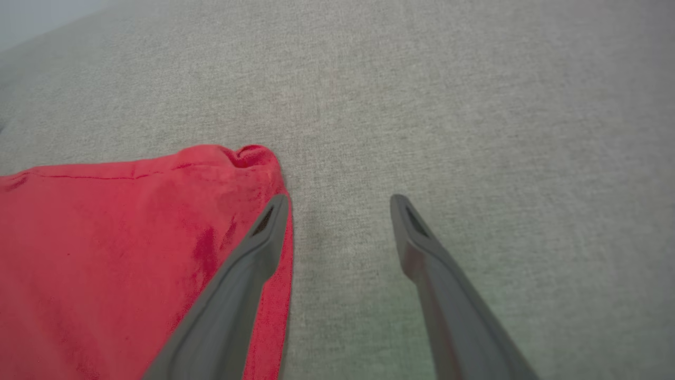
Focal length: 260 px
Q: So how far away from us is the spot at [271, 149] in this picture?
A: 0.149 m
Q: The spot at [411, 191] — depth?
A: 0.127 m
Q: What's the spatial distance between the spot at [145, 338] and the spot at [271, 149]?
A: 0.111 m
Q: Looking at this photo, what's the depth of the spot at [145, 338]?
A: 0.117 m
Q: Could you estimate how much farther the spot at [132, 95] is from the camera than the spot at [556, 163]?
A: 0.070 m
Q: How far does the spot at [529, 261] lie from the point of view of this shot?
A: 0.110 m
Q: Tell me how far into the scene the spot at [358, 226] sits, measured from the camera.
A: 0.125 m
